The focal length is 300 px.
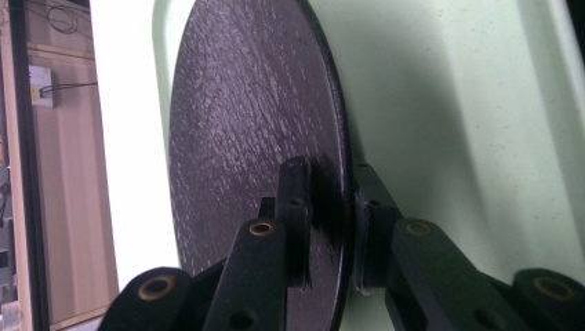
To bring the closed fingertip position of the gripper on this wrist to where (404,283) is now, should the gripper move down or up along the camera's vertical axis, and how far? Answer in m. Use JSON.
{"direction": "down", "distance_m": 0.019}

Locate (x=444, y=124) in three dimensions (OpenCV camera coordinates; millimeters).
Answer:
(54, -14, 105)

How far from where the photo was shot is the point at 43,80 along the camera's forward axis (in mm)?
1336

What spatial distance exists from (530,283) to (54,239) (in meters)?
1.622

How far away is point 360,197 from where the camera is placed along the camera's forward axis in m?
0.080

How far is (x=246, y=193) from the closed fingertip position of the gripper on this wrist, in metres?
0.065

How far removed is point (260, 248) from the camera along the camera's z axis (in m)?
0.065

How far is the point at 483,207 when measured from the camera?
3.86 inches

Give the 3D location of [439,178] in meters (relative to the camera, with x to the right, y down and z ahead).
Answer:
(0.053, 0.005, 0.108)

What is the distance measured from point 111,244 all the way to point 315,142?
1.592m

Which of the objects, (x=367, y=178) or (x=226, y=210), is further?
(x=226, y=210)

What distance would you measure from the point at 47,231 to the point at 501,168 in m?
1.615

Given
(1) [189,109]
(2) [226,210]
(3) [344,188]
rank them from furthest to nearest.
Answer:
1. (1) [189,109]
2. (2) [226,210]
3. (3) [344,188]

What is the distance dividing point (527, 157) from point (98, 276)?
1631 millimetres

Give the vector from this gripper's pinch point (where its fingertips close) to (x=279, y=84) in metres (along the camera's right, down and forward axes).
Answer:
(-0.015, -0.042, 0.016)

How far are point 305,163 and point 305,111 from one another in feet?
0.064

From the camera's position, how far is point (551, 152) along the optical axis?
8.5 centimetres

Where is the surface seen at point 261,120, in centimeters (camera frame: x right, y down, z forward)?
(-1.6, -2.2, 14.9)

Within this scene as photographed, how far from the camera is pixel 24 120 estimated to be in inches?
49.49

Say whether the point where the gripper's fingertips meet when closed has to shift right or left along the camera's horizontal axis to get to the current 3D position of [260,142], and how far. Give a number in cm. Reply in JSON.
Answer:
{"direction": "left", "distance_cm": 2.6}

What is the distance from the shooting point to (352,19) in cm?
13.0

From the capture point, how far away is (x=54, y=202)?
128.2 centimetres

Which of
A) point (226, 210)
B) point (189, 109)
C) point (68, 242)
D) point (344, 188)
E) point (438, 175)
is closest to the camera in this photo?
point (344, 188)

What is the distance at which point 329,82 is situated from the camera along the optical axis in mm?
91

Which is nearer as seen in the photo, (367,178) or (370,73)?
(367,178)

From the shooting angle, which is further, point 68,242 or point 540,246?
point 68,242

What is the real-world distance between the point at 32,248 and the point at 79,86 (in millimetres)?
754
